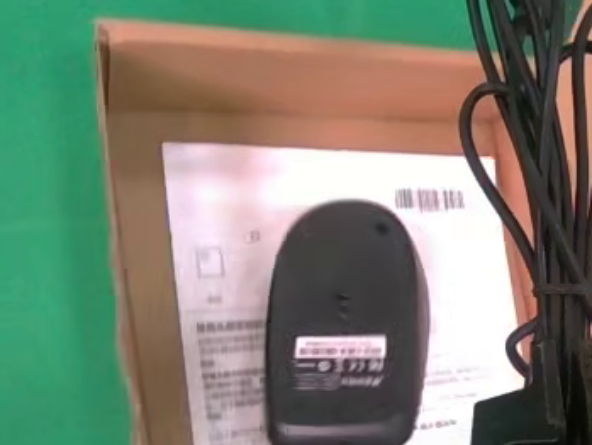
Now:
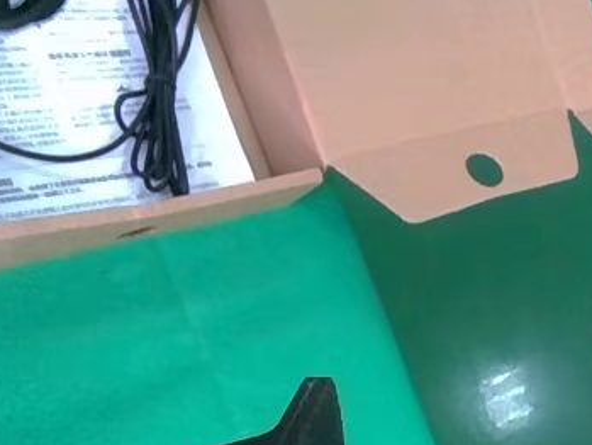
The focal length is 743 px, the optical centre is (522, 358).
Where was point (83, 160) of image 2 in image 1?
out of view
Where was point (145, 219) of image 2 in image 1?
out of view
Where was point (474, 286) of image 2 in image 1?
out of view
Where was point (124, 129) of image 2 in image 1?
out of view
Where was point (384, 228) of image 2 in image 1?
out of view
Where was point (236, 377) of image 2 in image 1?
out of view
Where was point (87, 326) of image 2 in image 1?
out of view
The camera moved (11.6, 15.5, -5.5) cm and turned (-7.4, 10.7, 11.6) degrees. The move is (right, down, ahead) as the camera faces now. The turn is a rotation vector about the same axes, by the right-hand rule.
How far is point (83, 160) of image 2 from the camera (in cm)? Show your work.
Match in image 1: out of view, so can't triangulate
Depth by eye ≈ 35.2 cm
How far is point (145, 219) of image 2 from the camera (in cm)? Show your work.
Match in image 1: out of view, so can't triangulate
Depth by eye ≈ 33.4 cm
